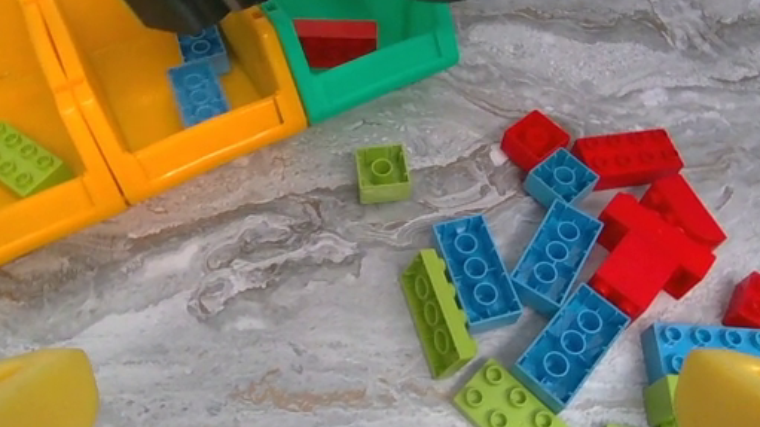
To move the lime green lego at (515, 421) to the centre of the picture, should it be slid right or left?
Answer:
Left
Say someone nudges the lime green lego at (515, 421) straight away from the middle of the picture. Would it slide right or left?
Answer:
Right
